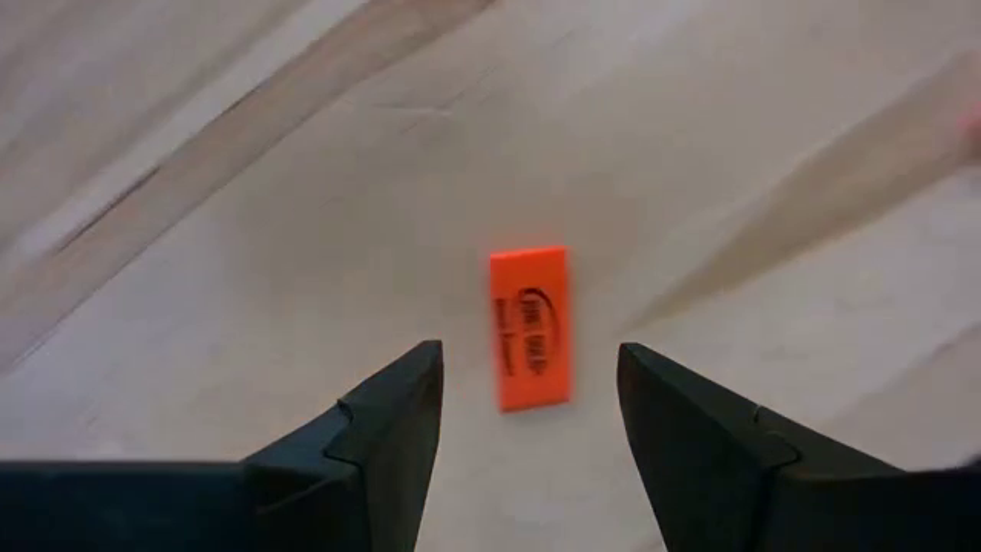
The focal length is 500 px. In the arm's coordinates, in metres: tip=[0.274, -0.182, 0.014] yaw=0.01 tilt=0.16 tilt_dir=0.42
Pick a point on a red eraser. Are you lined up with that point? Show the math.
Red eraser: pixel (532, 325)
Going straight down, the gripper lands at: (512, 314)
Offset right in the image ~ 0.006 m
Offset up in the image ~ -0.004 m
Image right, in the arm's axes = (cos(yaw), sin(yaw)) = (cos(0.01), sin(0.01)) = (1.000, 0.010)
Image up, in the arm's axes = (-sin(yaw), cos(yaw)) = (-0.010, 1.000)
Move = offset right * image right + offset up * image up = 0.006 * (1.000, 0.010) + (-0.004) * (-0.010, 1.000) = (0.006, -0.004) m
Target = tip + move = (0.274, -0.182) + (0.006, -0.004) = (0.280, -0.186) m
Length of the move = sqrt(0.006**2 + (-0.004)**2) = 0.007 m
Lined up (within 0.02 m)? 0.007 < 0.02, so yes
